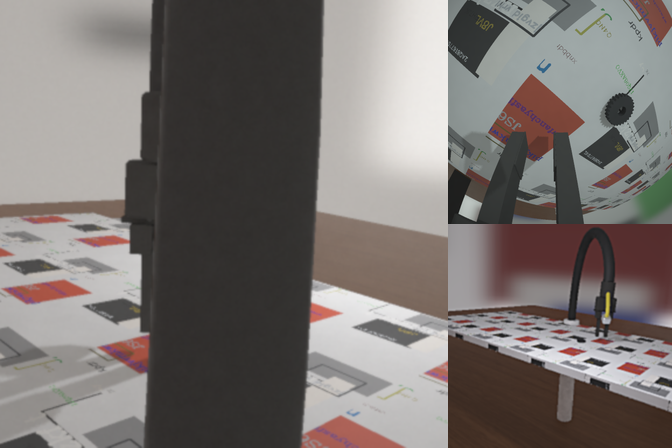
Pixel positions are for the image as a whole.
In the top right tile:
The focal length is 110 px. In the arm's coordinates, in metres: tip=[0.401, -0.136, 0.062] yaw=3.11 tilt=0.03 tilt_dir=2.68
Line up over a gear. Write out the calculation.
Gear: pixel (615, 107)
Spot straight below the gripper: (541, 128)
Gap right in the picture ≈ 0.077 m
Gap up in the picture ≈ 0.027 m
Picture right, in the arm's axes = (cos(yaw), sin(yaw)) = (cos(3.11), sin(3.11)) = (-1.000, 0.032)
Picture up, in the arm's axes = (-sin(yaw), cos(yaw)) = (-0.032, -1.000)
Move = gap right × picture right + gap up × picture up = 0.077 × (-1.000, 0.032) + 0.027 × (-0.032, -1.000) = (-0.078, -0.025) m
Target = tip + move = (0.401, -0.136) + (-0.078, -0.025) = (0.323, -0.161) m
Distance to move = √((-0.078)² + (-0.025)²) = 0.082 m
Already lined up (within 0.02 m)? 0.082 ≥ 0.02, so no
